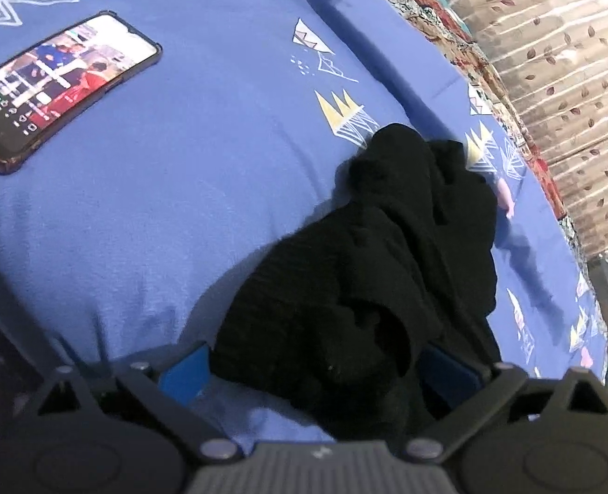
[INFO] beige leaf curtain (x, y): [592, 82]
[INFO] the blue sheet at [149, 232] distance from viewpoint: 18.1 cm
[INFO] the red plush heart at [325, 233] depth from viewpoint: Not visible
[INFO] spatial distance point [544, 21] to point [69, 330]: 153.2 cm
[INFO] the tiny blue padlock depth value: Not in the image
